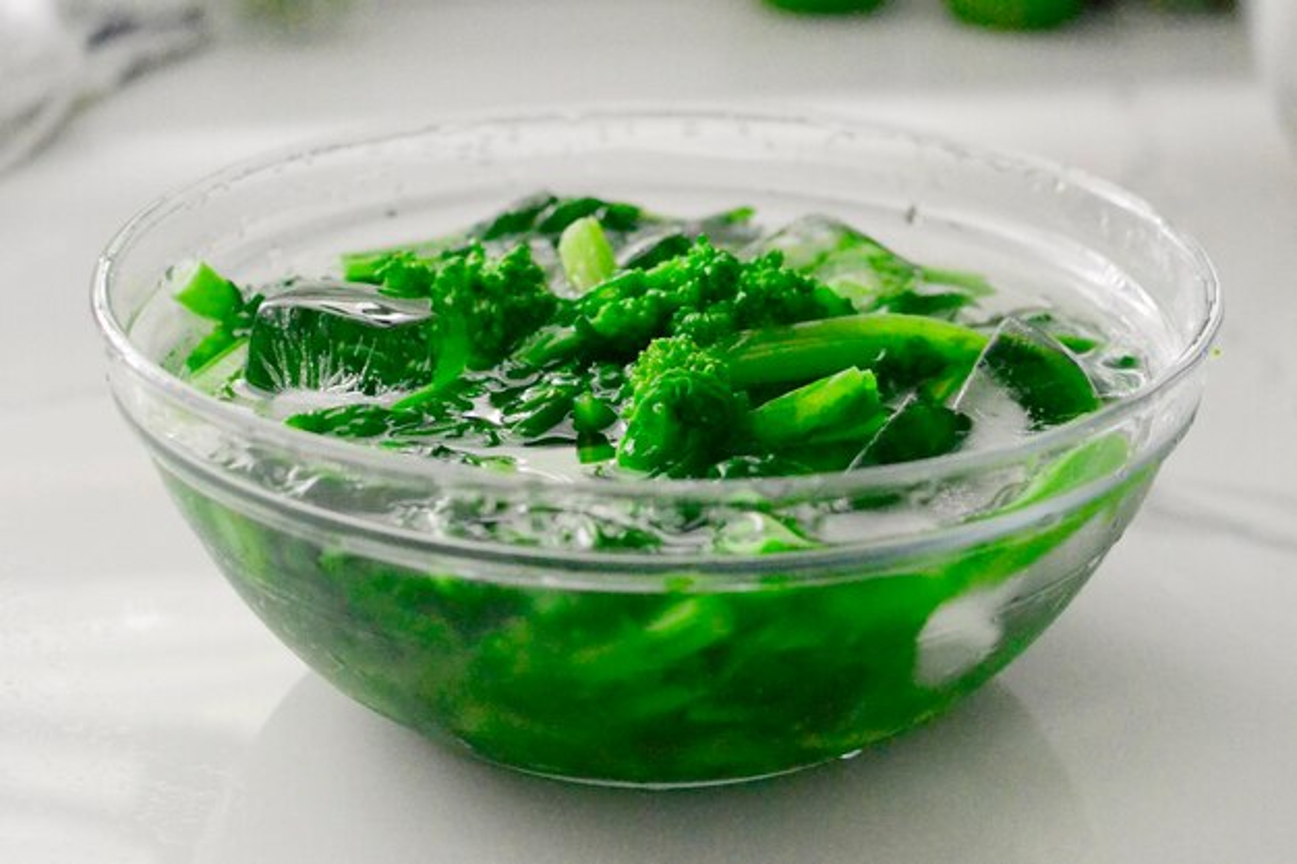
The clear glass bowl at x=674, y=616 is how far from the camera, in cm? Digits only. 53.3
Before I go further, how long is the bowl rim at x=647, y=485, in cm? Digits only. 21.9
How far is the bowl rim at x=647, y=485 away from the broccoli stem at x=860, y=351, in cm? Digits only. 10.9
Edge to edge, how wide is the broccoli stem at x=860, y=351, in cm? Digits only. 1.1
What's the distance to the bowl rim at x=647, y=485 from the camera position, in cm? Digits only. 51.7
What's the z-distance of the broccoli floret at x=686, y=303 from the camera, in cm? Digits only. 61.7
